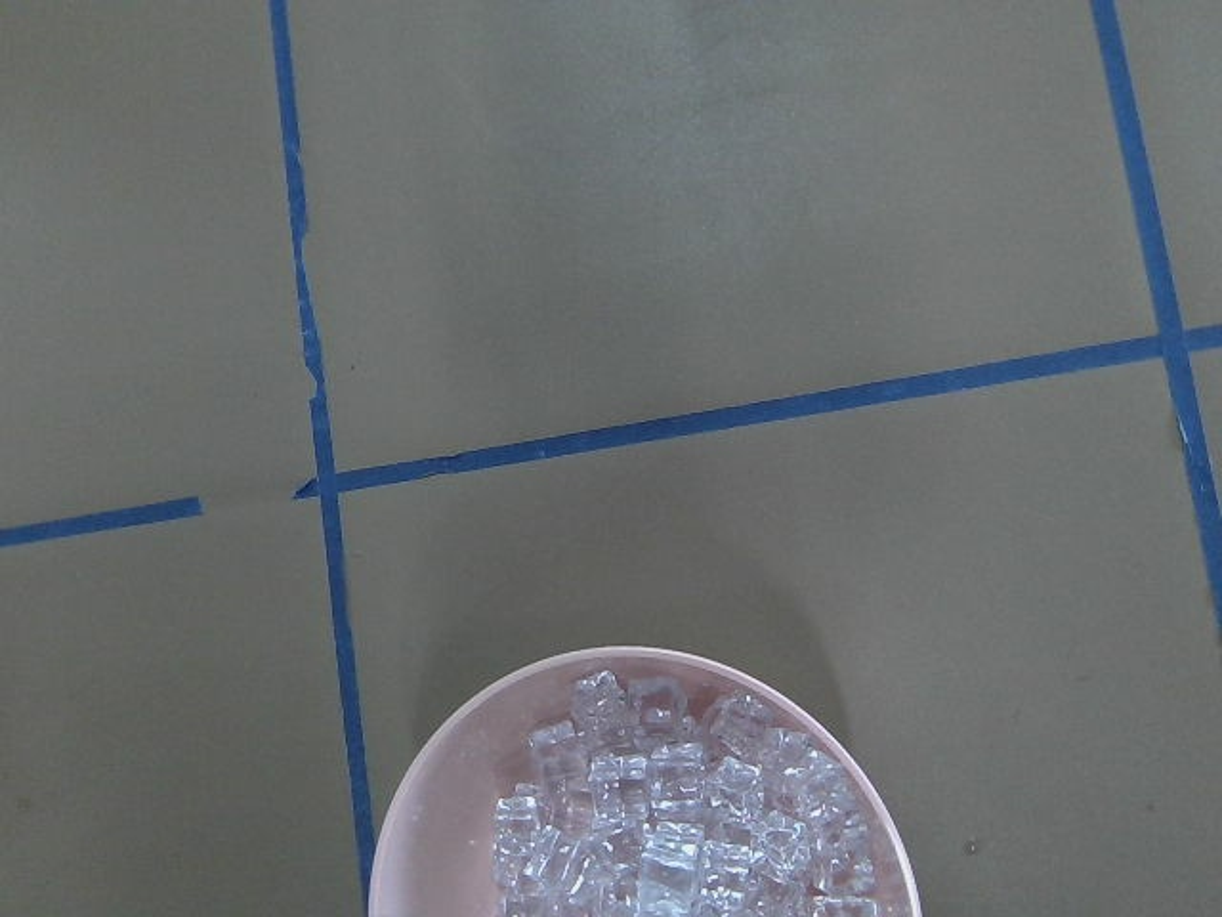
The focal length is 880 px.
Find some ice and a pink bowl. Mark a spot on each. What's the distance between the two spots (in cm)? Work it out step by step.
Ice: pixel (736, 721), depth ≈ 36.8 cm
Pink bowl: pixel (434, 845), depth ≈ 36.4 cm
Difference across the image ≈ 13.5 cm
Depth difference = 36.8 − 36.4 = 0.4 cm
Total distance = √(difference across the image² + depth difference²) = √(13.5² + 0.4²) = 13.5 cm
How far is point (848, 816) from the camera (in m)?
0.333
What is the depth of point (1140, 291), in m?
0.396
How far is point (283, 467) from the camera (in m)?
0.460
